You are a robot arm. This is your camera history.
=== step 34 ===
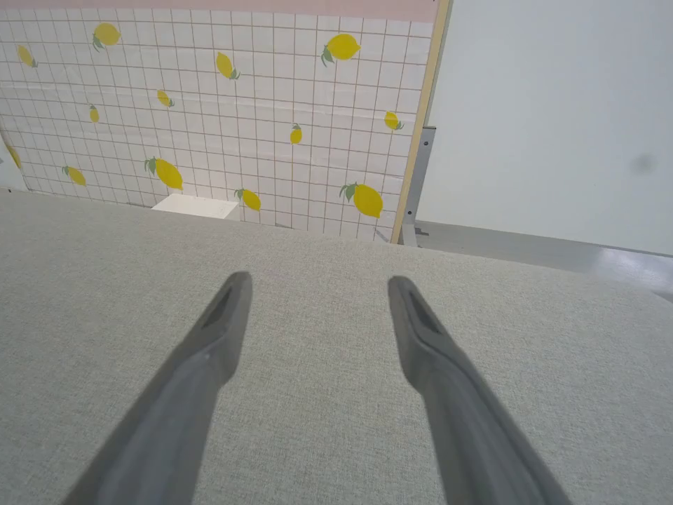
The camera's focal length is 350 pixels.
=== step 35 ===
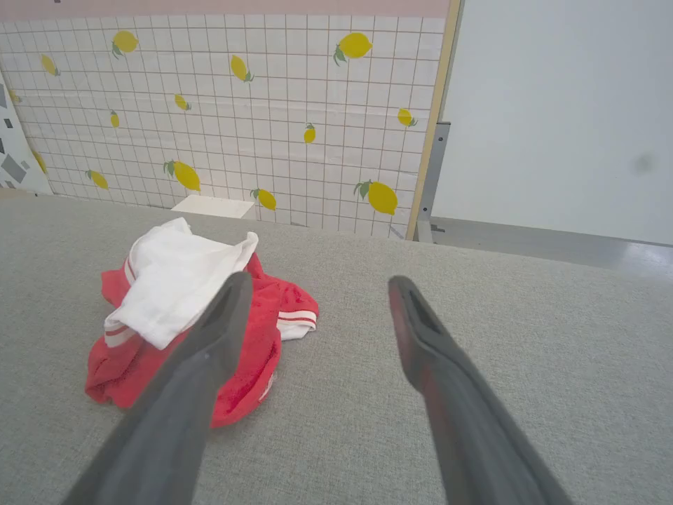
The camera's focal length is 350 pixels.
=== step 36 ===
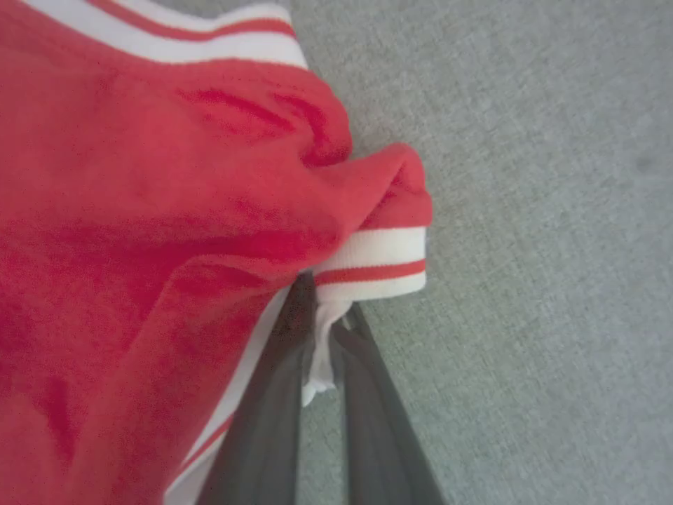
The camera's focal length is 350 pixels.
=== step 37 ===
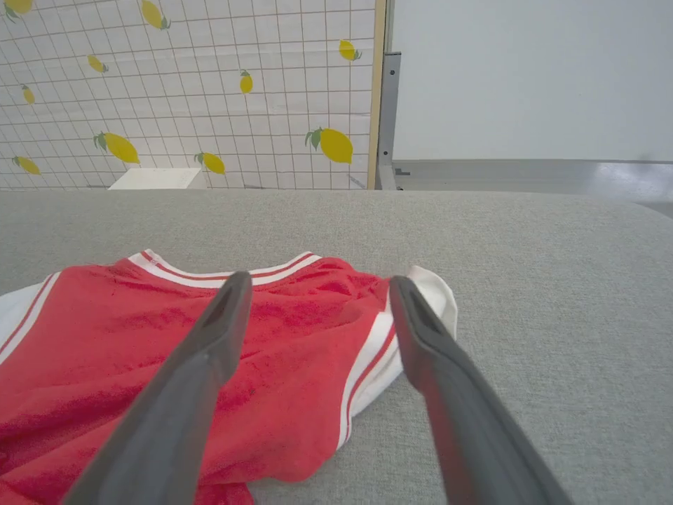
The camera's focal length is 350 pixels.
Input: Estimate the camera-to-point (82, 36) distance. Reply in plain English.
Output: Measured from the camera, point (82, 36) is 28.3 in away.
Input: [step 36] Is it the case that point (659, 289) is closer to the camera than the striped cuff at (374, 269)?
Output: no
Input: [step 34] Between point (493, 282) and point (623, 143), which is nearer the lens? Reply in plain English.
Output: When point (623, 143) and point (493, 282) are compared by distance to the camera, the closer is point (493, 282).
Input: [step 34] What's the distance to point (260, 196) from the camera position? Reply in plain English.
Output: The depth of point (260, 196) is 38.9 in.
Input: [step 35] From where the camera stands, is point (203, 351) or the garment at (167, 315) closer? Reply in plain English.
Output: For point (203, 351) versus the garment at (167, 315), closer to the camera is point (203, 351).
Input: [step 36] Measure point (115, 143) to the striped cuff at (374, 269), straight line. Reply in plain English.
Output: Measured point to point, point (115, 143) and the striped cuff at (374, 269) are 2.8 in apart.
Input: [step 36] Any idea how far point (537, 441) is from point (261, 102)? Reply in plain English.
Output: Straight-line distance, point (537, 441) to point (261, 102): 5.2 in.
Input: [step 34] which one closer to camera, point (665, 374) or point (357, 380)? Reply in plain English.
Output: Between point (665, 374) and point (357, 380), the one that comes first in depth is point (357, 380).
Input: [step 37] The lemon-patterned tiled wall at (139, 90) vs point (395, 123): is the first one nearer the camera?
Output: yes
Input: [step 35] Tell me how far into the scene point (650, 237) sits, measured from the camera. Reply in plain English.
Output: The camera is separated from point (650, 237) by 42.8 in.
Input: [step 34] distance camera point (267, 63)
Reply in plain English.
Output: Seen from the camera, point (267, 63) lies at a depth of 31.4 in.
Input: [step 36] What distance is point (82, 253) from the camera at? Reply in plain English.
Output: The distance from the camera to point (82, 253) is 3.2 in.
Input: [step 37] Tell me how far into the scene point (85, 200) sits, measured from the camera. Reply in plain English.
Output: The z-distance from the camera to point (85, 200) is 15.7 in.
